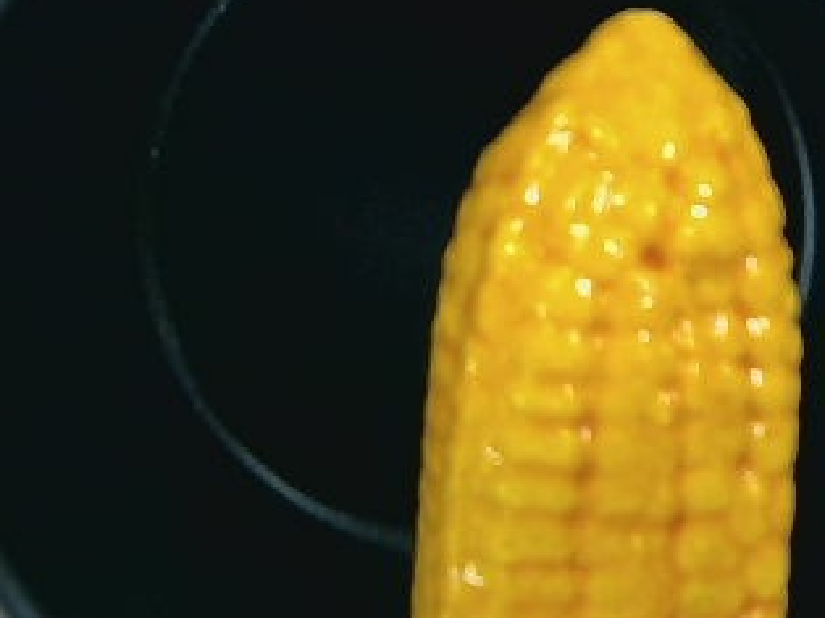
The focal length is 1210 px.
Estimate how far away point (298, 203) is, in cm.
27.1
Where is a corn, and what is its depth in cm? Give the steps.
Pixel: (616, 330)
Edge pixels: (428, 391), (795, 410)
Size in the image = √((795 − 428)² + (410 − 391)²) = 367 px
True size ≈ 4.0 cm
Depth = focal length × true size ÷ size in the image = 1210 × 4.0 ÷ 367 = 13.2 cm
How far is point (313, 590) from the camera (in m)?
0.253
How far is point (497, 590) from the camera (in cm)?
12.3
